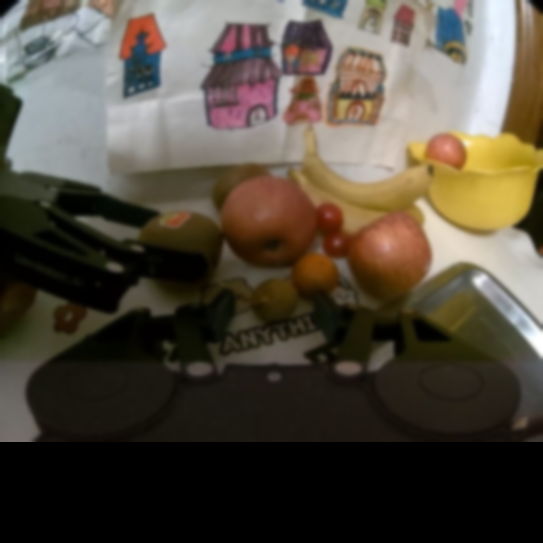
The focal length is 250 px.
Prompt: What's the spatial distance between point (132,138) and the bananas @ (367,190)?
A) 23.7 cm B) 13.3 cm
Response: A) 23.7 cm

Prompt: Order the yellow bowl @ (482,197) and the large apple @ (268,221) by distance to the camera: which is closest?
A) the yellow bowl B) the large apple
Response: B) the large apple

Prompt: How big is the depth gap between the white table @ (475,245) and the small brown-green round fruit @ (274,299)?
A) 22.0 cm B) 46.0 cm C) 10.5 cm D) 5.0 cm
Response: C) 10.5 cm

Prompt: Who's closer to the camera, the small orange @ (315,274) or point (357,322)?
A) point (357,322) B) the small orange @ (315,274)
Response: A) point (357,322)

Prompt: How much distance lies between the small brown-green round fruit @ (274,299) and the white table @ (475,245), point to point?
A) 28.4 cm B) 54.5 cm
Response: A) 28.4 cm

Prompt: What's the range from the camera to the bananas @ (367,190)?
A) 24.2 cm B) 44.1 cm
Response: A) 24.2 cm

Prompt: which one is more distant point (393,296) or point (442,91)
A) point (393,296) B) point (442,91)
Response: B) point (442,91)

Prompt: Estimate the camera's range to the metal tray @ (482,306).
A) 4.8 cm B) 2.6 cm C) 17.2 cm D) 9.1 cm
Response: C) 17.2 cm

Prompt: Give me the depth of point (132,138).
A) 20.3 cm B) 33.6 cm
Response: A) 20.3 cm

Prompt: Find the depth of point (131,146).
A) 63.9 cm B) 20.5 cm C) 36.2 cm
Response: B) 20.5 cm

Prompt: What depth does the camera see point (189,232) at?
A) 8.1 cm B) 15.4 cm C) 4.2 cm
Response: B) 15.4 cm

